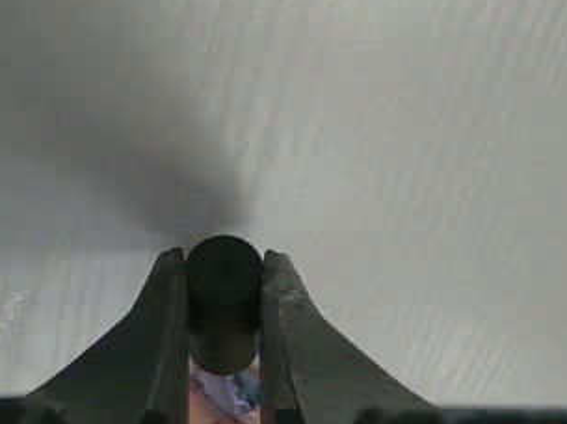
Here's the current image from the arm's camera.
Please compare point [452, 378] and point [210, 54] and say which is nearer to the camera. point [210, 54]
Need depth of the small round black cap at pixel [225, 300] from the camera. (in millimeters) 129
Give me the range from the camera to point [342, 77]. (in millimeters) 147
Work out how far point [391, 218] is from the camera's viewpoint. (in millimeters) 170
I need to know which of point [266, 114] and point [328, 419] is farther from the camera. point [266, 114]
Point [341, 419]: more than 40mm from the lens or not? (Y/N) Y
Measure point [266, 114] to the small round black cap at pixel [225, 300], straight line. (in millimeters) 40
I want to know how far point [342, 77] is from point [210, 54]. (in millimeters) 28
